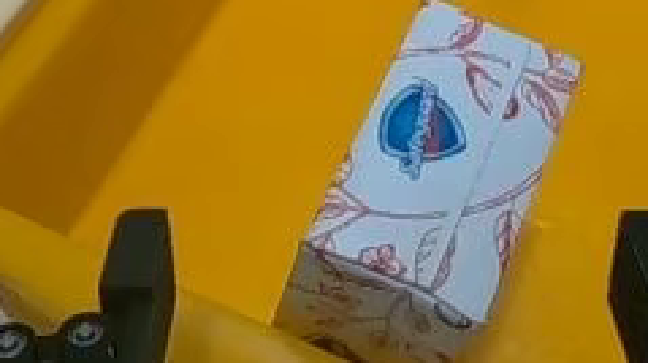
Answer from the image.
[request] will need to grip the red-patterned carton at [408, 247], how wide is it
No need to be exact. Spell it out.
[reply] Thirty-three millimetres
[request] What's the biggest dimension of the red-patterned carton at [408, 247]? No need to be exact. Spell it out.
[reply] Seventy-one millimetres
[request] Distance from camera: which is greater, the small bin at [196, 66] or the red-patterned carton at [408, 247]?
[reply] The small bin
